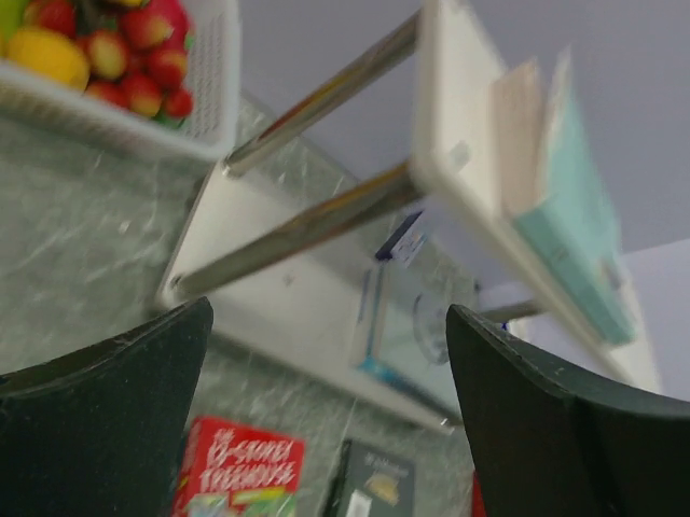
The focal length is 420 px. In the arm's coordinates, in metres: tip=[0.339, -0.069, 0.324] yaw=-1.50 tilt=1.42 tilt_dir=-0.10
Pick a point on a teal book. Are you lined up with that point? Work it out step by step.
Teal book: at (556, 204)
Going straight down, the gripper lands at: (48, 397)
Error right in the image ≈ 0.124 m
Error up in the image ≈ 0.084 m
Image right, in the arm's axes = (cos(yaw), sin(yaw)) = (cos(-1.50), sin(-1.50)) = (0.071, -0.997)
Image up, in the arm's axes = (-sin(yaw), cos(yaw)) = (0.997, 0.071)
Move = error right · image right + error up · image up = 0.124 · (0.071, -0.997) + 0.084 · (0.997, 0.071) = (0.093, -0.118) m
Target = tip + move = (0.339, -0.069) + (0.093, -0.118) = (0.432, -0.187) m
Distance to move = √(0.093² + (-0.118)²) = 0.150 m
Lined up (within 0.02 m)? 0.150 ≥ 0.02, so no
